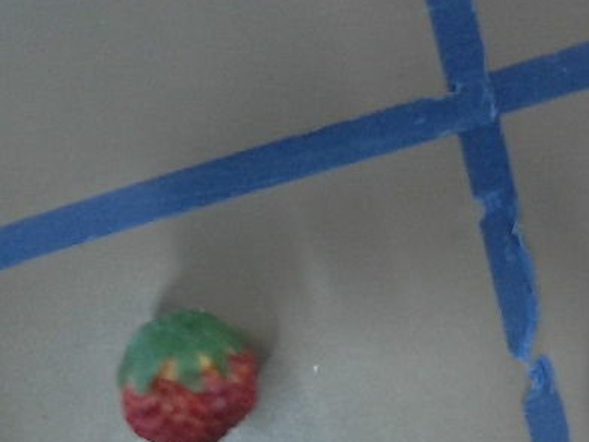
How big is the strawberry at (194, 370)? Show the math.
Actual span: about 3.3 cm
Edges: (132, 426), (236, 334)
Apparent span = sqrt((236 - 132)^2 + (426 - 334)^2) = 139 px
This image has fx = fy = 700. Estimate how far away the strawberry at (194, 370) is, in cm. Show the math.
Distance = focal length * actual span / apparent span = 700 * 3.3 / 139 = 16.6 cm
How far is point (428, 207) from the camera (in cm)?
16.6
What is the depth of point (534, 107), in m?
0.160
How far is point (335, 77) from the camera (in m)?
0.161
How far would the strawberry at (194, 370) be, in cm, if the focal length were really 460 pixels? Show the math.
Distance = focal length * actual span / apparent span = 460 * 3.3 / 139 = 10.9 cm
